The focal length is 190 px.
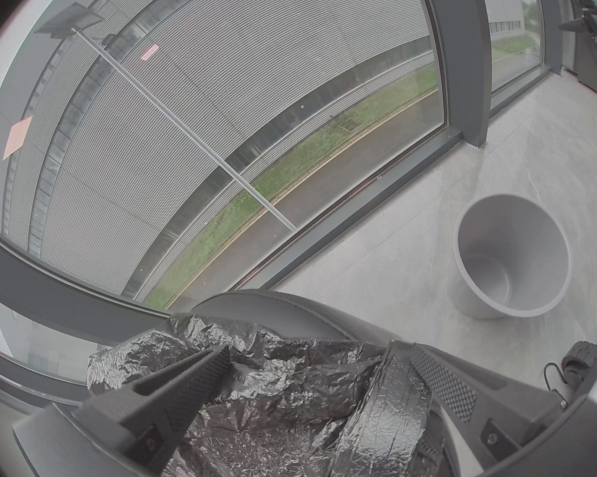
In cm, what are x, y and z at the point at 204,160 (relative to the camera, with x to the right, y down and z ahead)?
(-22.5, -18.7, 42.2)

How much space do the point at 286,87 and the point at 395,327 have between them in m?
0.653

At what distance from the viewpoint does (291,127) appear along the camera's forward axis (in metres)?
0.451

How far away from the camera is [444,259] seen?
1.433ft

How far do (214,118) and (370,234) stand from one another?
53.9 cm

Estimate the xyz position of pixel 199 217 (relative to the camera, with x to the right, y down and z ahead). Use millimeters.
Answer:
(-274, -59, 504)

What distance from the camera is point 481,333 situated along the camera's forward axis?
30.4cm

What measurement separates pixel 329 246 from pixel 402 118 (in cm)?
51.1

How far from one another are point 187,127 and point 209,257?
38.8 cm

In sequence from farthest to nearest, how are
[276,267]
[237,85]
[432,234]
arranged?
1. [276,267]
2. [432,234]
3. [237,85]

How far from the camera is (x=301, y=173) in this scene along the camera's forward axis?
548 millimetres

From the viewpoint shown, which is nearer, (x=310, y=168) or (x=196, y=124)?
(x=196, y=124)

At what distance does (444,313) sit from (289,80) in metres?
0.681

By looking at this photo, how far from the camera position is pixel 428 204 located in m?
0.528

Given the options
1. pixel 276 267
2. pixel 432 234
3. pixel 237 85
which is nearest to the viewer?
pixel 237 85

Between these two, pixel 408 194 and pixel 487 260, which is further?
pixel 408 194

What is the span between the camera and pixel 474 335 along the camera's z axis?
31.2 centimetres

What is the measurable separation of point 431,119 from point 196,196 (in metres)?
0.839

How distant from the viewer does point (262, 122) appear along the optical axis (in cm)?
41.8

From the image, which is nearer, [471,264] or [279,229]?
[471,264]

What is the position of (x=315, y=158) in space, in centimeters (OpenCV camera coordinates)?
(4.7, -23.2, 53.3)

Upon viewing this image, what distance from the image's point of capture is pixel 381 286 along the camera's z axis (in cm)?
49.8

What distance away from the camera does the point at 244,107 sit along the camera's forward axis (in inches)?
15.03
